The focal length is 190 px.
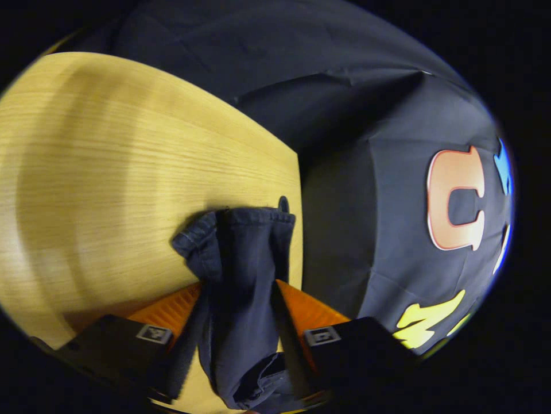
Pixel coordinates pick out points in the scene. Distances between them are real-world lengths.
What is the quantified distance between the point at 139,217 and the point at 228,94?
51.4 cm

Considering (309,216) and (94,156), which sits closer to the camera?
(94,156)

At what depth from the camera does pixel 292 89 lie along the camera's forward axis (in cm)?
40.2

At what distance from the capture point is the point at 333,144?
1.341 feet

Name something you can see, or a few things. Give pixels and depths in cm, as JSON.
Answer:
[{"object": "jeans", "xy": [239, 271], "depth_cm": 14.4}, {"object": "table", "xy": [99, 190], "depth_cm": 7.1}]

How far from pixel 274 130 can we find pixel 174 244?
1.485 feet

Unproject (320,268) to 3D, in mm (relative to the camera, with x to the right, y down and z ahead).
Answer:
(115, 168, 421)

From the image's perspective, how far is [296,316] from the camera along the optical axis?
0.286 ft

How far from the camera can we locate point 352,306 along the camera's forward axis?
391 mm

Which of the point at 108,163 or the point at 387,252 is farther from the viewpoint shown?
the point at 387,252

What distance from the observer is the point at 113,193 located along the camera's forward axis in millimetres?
81

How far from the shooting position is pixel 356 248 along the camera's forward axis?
381 millimetres

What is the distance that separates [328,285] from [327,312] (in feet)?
1.239

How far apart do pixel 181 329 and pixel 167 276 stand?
2.30 inches

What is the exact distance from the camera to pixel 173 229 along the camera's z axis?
0.393 ft

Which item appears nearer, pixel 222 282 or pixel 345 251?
pixel 222 282

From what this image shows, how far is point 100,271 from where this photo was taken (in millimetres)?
65

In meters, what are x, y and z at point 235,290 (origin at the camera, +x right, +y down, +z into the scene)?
(-0.032, 0.081, 0.139)
